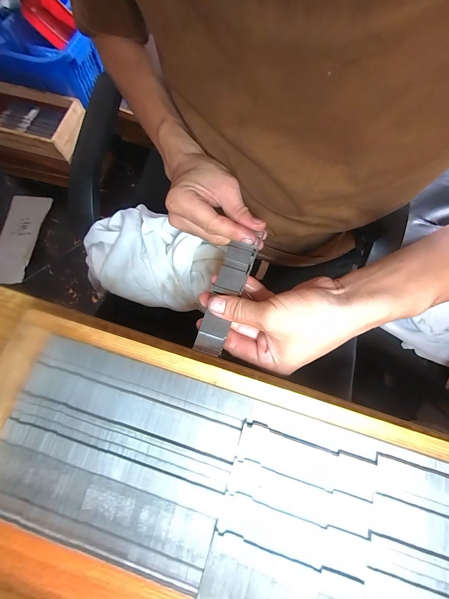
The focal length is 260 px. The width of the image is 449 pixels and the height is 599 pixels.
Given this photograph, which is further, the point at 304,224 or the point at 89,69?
the point at 89,69

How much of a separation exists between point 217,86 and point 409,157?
0.17m

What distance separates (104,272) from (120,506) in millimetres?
309

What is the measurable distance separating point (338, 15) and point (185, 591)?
0.38m

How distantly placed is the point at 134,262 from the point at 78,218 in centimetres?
90.2

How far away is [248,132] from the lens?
24.2 centimetres

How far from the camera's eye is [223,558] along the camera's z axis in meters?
0.18

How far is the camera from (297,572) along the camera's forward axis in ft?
0.59

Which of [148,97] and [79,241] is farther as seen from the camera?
[79,241]

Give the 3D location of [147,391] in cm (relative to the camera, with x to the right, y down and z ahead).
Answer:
(-6.6, 7.8, 21.7)

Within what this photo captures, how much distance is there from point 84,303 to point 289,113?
100.7 cm

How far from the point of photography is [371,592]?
0.582ft

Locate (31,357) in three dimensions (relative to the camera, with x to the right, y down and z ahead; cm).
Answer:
(-16.4, 4.9, 21.8)

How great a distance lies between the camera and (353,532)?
0.18 m

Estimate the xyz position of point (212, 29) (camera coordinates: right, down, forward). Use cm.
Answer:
(-0.8, -18.9, 17.9)

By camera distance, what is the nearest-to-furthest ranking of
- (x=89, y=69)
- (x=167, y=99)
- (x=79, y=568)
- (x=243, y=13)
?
(x=243, y=13) < (x=79, y=568) < (x=167, y=99) < (x=89, y=69)

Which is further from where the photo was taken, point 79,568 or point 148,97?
point 148,97

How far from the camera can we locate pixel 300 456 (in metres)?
0.20

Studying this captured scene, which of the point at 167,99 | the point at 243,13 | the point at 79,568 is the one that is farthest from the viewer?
the point at 167,99

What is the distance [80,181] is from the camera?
3.667 feet

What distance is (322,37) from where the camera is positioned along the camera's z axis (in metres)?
0.16

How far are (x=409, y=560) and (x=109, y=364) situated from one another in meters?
0.27

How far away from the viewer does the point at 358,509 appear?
7.44 inches
